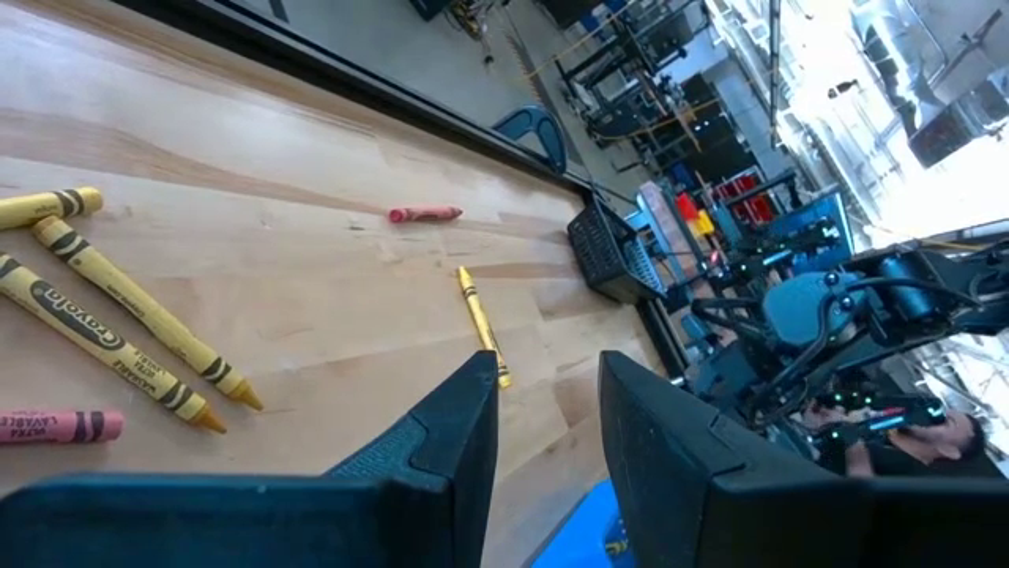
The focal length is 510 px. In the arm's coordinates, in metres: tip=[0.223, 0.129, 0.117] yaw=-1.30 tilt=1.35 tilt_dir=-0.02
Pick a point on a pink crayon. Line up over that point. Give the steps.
Pink crayon: pixel (68, 426)
Where the gripper would land: (209, 546)
Error right in the image: about -0.056 m
Error up in the image: about 0.012 m
Image right, in the arm's axes = (cos(yaw), sin(yaw)) = (cos(-1.30), sin(-1.30)) = (0.267, -0.964)
Image up, in the arm's axes = (-sin(yaw), cos(yaw)) = (0.964, 0.267)
Move = error right * image right + error up * image up = -0.056 * (0.267, -0.964) + 0.012 * (0.964, 0.267) = (-0.003, 0.057) m
Target = tip + move = (0.223, 0.129) + (-0.003, 0.057) = (0.220, 0.186) m
Distance to move = sqrt((-0.003)^2 + 0.057^2) = 0.057 m
Already lined up (within 0.02 m)? 0.057 >= 0.02, so no
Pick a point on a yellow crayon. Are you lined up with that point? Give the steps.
Yellow crayon: pixel (57, 235)
Where the gripper would land: (209, 546)
Error right in the image: about -0.092 m
Error up in the image: about 0.065 m
Image right, in the arm's axes = (cos(yaw), sin(yaw)) = (cos(-1.30), sin(-1.30)) = (0.267, -0.964)
Image up, in the arm's axes = (-sin(yaw), cos(yaw)) = (0.964, 0.267)
Move = error right * image right + error up * image up = -0.092 * (0.267, -0.964) + 0.065 * (0.964, 0.267) = (0.038, 0.106) m
Target = tip + move = (0.223, 0.129) + (0.038, 0.106) = (0.261, 0.235) m
Distance to move = sqrt(0.038^2 + 0.106^2) = 0.113 m
Lined up (within 0.02 m)? 0.113 >= 0.02, so no
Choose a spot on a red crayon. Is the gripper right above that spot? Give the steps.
Red crayon: pixel (412, 213)
Where the gripper would land: (209, 546)
Error right in the image: about 0.034 m
Error up in the image: about 0.231 m
Image right, in the arm's axes = (cos(yaw), sin(yaw)) = (cos(-1.30), sin(-1.30)) = (0.267, -0.964)
Image up, in the arm's axes = (-sin(yaw), cos(yaw)) = (0.964, 0.267)
Move = error right * image right + error up * image up = 0.034 * (0.267, -0.964) + 0.231 * (0.964, 0.267) = (0.232, 0.029) m
Target = tip + move = (0.223, 0.129) + (0.232, 0.029) = (0.455, 0.158) m
Distance to move = sqrt(0.232^2 + 0.029^2) = 0.234 m
Lined up (within 0.02 m)? 0.234 >= 0.02, so no
